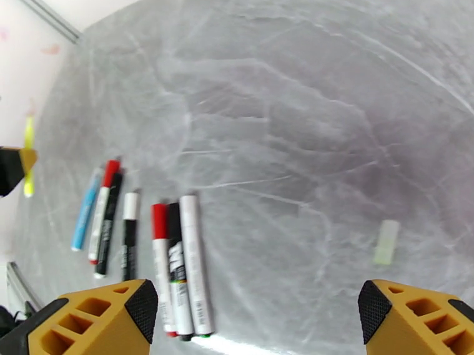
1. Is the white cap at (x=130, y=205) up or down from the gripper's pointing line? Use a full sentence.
In the gripper's own frame, the vertical direction toward the white cap at (x=130, y=205) is down.
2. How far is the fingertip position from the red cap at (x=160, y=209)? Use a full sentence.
The Euclidean distance from the gripper fingertips to the red cap at (x=160, y=209) is 204 mm.
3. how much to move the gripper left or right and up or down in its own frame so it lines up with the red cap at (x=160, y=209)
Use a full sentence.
The alignment correction needed for the red cap at (x=160, y=209) in the tool frame is 104 mm left and 77 mm down.
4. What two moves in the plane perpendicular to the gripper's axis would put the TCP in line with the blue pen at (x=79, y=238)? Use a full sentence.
The in-plane displacement from the gripper axis to the blue pen at (x=79, y=238) amounts to 263 mm left and 150 mm down.
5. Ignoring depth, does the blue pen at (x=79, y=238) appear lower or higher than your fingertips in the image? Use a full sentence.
In the image, the blue pen at (x=79, y=238) appears higher than the fingertips.
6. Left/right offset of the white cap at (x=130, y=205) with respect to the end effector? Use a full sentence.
Laterally, the white cap at (x=130, y=205) lies away from the gripper tips by 150 mm left.
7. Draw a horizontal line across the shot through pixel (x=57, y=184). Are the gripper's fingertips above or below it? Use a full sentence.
The gripper's fingertips appear below pixel (x=57, y=184) in the shot.
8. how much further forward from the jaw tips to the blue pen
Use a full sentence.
Along the tool axis, the blue pen sits beyond the tool tip by 168 mm.
